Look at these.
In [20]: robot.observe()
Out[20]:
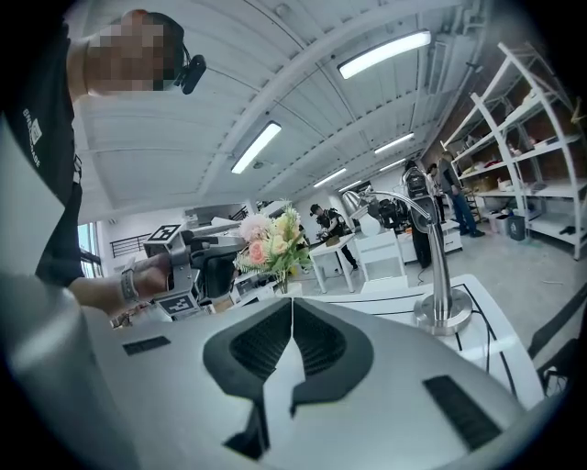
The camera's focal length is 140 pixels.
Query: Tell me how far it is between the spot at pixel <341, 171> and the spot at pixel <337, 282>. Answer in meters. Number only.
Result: 3.23
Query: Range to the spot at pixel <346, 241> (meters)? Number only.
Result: 2.07
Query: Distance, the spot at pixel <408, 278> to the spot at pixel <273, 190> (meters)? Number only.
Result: 4.32
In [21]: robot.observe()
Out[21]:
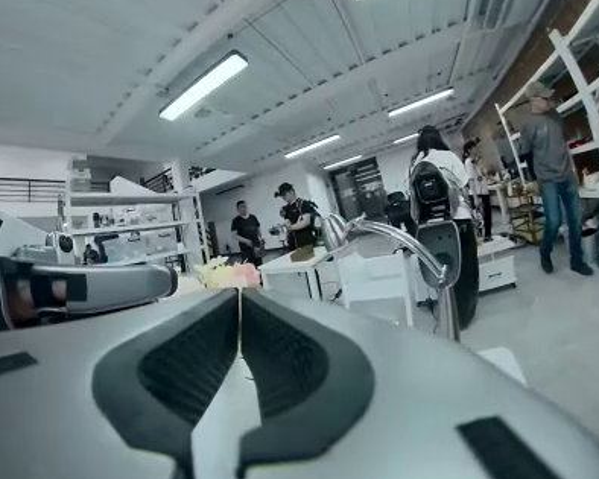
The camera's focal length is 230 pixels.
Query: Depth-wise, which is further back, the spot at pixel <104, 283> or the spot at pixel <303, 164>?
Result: spot at pixel <303, 164>
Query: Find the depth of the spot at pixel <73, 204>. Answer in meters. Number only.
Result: 1.88
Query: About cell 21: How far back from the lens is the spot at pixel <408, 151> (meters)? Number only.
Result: 4.75
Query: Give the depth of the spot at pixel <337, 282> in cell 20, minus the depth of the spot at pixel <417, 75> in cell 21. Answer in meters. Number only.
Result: -0.64
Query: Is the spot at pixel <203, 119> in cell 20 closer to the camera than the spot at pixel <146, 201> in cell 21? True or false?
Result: True.
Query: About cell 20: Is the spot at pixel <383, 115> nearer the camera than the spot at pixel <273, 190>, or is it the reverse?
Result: spot at pixel <383, 115>
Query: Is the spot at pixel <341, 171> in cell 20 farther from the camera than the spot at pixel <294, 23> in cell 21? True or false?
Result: True.
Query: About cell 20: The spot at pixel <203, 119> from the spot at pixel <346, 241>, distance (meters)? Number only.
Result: 2.69
